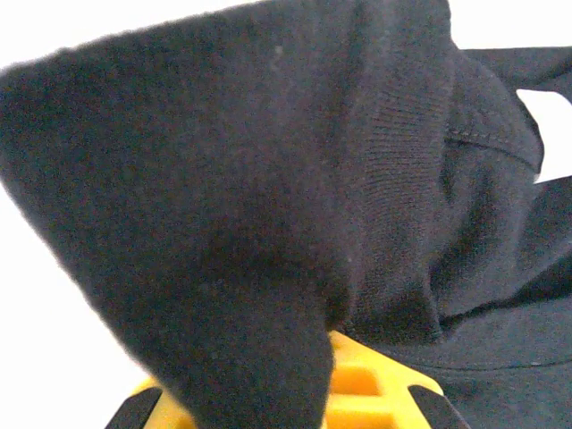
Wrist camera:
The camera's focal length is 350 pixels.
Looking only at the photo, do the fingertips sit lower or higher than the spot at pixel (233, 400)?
higher
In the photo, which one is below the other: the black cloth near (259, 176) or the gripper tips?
the gripper tips
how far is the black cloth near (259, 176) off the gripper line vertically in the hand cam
up 2.1 inches
